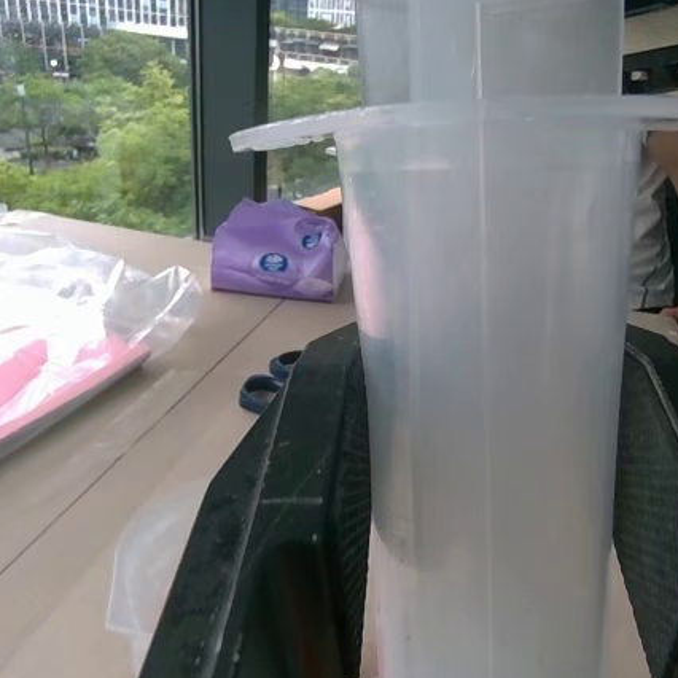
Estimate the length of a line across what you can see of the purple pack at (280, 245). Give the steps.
Real size ≈ 8.8 cm
Endpoints: (275, 295), (286, 200)
Size in the image = √((286 - 275)² + (295 - 200)²) = 96 px
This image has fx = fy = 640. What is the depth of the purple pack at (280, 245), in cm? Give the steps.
Distance from the camera = focal length · real size / size in the image = 640 · 8.8 / 96 = 58.7 cm
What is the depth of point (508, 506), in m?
0.08
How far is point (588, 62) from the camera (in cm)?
7.0
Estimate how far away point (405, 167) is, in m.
0.07
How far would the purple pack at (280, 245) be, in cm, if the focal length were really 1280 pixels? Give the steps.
Distance from the camera = focal length · real size / size in the image = 1280 · 8.8 / 96 = 117.3 cm
